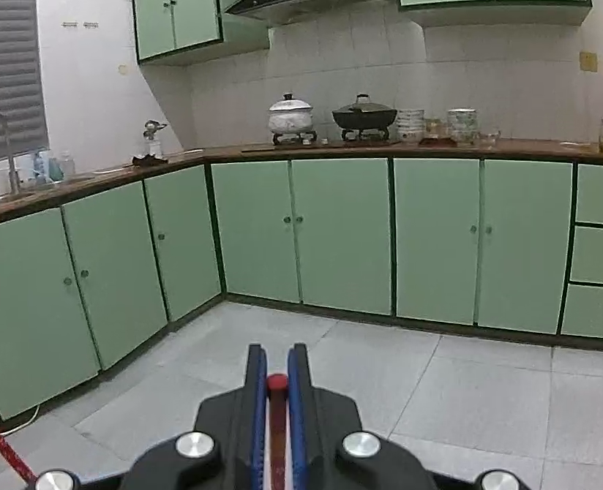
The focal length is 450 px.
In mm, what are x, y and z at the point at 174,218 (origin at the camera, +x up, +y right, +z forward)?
(125, -589, 2028)

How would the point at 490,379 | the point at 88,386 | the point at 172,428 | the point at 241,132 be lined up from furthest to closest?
1. the point at 241,132
2. the point at 88,386
3. the point at 490,379
4. the point at 172,428

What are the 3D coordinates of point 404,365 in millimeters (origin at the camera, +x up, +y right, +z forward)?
(-461, 399, 1657)

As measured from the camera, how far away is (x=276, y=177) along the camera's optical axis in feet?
6.651

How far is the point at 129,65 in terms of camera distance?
2316mm

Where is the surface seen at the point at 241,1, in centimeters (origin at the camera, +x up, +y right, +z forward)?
(117.4, -27.7, 191.8)

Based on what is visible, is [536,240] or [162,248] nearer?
[536,240]

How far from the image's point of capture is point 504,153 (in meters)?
1.513

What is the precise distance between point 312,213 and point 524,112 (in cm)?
113.4

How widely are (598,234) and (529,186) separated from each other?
13.00 inches

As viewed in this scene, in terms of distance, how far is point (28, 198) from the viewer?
1416 millimetres

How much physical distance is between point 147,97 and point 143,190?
93.1 centimetres

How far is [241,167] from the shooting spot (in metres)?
2.105

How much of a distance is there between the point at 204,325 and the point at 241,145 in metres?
1.037

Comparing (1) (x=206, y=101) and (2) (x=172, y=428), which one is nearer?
(2) (x=172, y=428)

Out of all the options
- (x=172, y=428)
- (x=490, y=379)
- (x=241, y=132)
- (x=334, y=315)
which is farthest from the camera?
(x=241, y=132)

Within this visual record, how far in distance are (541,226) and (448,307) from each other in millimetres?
526

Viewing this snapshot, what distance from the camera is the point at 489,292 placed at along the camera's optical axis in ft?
5.578

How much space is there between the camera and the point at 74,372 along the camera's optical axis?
60.37 inches

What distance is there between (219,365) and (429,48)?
1773mm

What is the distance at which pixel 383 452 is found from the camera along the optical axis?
7.8cm

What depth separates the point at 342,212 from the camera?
192.3 centimetres

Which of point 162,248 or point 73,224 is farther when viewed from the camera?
point 162,248
